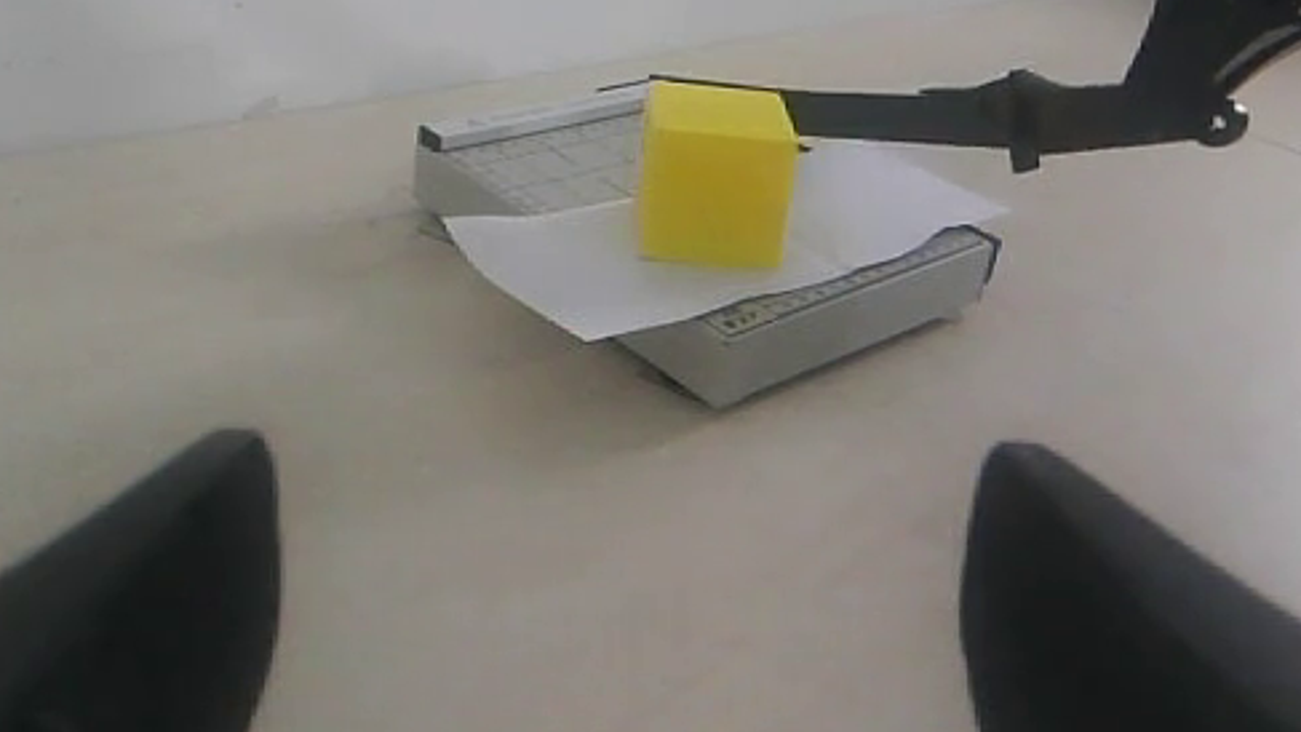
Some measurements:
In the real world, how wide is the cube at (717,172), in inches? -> 2.5 in
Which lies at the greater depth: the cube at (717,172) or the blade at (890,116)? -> The blade
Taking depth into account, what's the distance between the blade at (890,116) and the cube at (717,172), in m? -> 0.128 m
